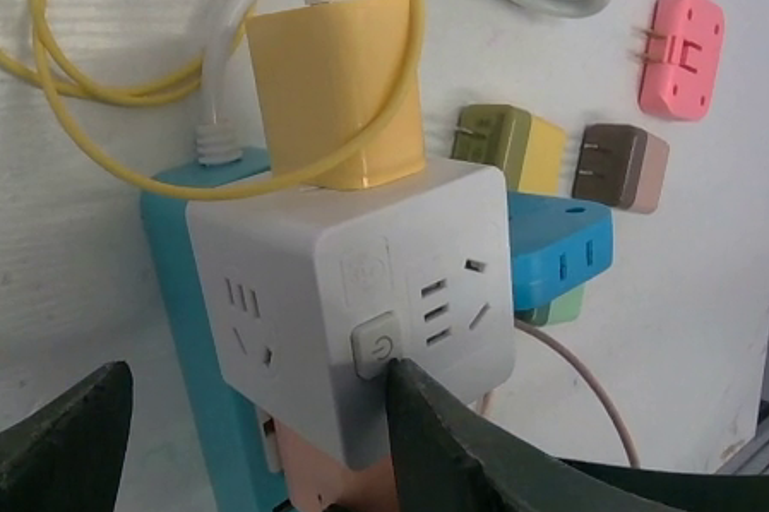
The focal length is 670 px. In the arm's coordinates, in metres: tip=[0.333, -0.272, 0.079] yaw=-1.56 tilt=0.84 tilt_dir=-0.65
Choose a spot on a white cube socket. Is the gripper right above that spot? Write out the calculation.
White cube socket: pixel (327, 286)
Where the gripper would land: (232, 354)
Error right in the picture ≈ 0.005 m
Error up in the picture ≈ 0.022 m
Picture right, in the arm's axes = (cos(yaw), sin(yaw)) = (cos(-1.56), sin(-1.56)) = (0.011, -1.000)
Picture up, in the arm's axes = (-sin(yaw), cos(yaw)) = (1.000, 0.011)
Move = error right × picture right + error up × picture up = 0.005 × (0.011, -1.000) + 0.022 × (1.000, 0.011) = (0.022, -0.005) m
Goal = tip + move = (0.333, -0.272) + (0.022, -0.005) = (0.355, -0.277) m
Length of the move = √(0.022² + (-0.005)²) = 0.023 m
Lined up (within 0.02 m)? 0.023 ≥ 0.02, so no
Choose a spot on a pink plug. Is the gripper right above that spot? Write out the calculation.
Pink plug: pixel (682, 57)
Where the gripper would land: (232, 354)
Error right in the picture ≈ 0.310 m
Error up in the picture ≈ 0.087 m
Picture right, in the arm's axes = (cos(yaw), sin(yaw)) = (cos(-1.56), sin(-1.56)) = (0.011, -1.000)
Picture up, in the arm's axes = (-sin(yaw), cos(yaw)) = (1.000, 0.011)
Move = error right × picture right + error up × picture up = 0.310 × (0.011, -1.000) + 0.087 × (1.000, 0.011) = (0.090, -0.309) m
Goal = tip + move = (0.333, -0.272) + (0.090, -0.309) = (0.423, -0.581) m
Length of the move = √(0.090² + (-0.309)²) = 0.322 m
Lined up (within 0.02 m)? 0.322 ≥ 0.02, so no
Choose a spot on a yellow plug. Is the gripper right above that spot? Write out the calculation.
Yellow plug: pixel (327, 57)
Where the gripper would land: (232, 354)
Error right in the picture ≈ 0.016 m
Error up in the picture ≈ 0.067 m
Picture right, in the arm's axes = (cos(yaw), sin(yaw)) = (cos(-1.56), sin(-1.56)) = (0.011, -1.000)
Picture up, in the arm's axes = (-sin(yaw), cos(yaw)) = (1.000, 0.011)
Move = error right × picture right + error up × picture up = 0.016 × (0.011, -1.000) + 0.067 × (1.000, 0.011) = (0.067, -0.015) m
Goal = tip + move = (0.333, -0.272) + (0.067, -0.015) = (0.400, -0.287) m
Length of the move = √(0.067² + (-0.015)²) = 0.069 m
Lined up (within 0.02 m)? 0.069 ≥ 0.02, so no
